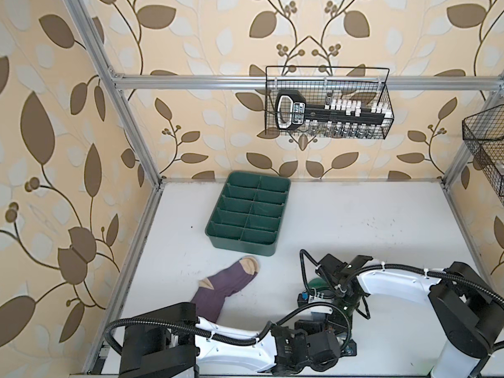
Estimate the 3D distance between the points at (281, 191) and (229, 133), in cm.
27.5
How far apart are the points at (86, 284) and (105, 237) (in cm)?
15.3
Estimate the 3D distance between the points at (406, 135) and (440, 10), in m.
0.398
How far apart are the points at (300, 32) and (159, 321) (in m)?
0.794
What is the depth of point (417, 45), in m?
0.863
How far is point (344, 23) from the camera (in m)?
0.825
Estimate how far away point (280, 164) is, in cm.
120.7
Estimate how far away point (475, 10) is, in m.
0.799
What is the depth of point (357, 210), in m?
1.146
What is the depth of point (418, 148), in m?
1.131
